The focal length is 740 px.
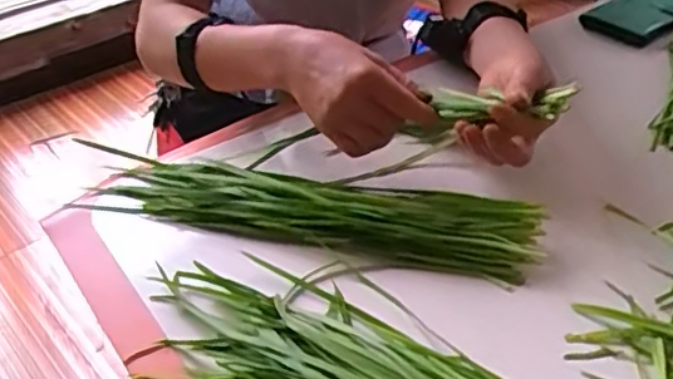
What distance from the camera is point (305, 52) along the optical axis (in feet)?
2.00

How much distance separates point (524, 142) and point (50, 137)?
1.51 m

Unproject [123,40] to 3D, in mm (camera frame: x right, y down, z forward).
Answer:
(-628, -437, 2132)

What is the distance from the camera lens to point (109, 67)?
2.13m

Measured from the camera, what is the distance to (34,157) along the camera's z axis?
180.7 cm

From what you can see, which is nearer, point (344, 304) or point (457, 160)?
point (344, 304)

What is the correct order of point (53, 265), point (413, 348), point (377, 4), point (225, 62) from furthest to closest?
point (53, 265)
point (377, 4)
point (225, 62)
point (413, 348)

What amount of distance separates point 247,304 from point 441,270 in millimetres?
148

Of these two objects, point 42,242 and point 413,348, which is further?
point 42,242

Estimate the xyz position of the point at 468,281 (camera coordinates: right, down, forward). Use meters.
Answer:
(0.096, 0.068, 0.544)

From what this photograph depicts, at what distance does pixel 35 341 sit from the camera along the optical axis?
1376 mm

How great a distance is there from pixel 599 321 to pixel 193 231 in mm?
303

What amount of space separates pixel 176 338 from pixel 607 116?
1.501 ft

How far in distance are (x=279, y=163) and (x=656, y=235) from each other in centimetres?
30.9

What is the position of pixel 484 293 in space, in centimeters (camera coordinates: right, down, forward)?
(10.6, 7.5, 53.9)

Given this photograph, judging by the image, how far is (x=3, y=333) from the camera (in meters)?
1.38

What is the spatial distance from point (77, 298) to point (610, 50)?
1.10 m

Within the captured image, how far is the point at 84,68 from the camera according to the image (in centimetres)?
210.3

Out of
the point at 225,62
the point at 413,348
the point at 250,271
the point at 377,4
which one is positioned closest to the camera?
the point at 413,348

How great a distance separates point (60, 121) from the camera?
1.89m

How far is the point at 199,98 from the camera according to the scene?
3.255 feet

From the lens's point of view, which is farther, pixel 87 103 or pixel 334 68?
pixel 87 103

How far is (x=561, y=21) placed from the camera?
0.88m
